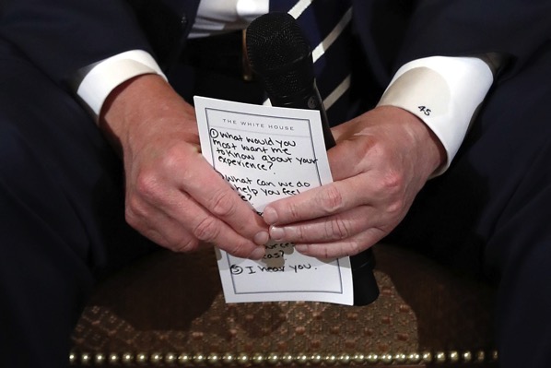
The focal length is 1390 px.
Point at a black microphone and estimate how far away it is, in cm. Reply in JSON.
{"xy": [298, 92], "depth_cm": 112.3}
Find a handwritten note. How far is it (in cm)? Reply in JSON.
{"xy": [264, 180], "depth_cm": 116.5}
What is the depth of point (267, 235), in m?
1.193
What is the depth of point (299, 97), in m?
1.126
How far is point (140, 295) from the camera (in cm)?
133.2
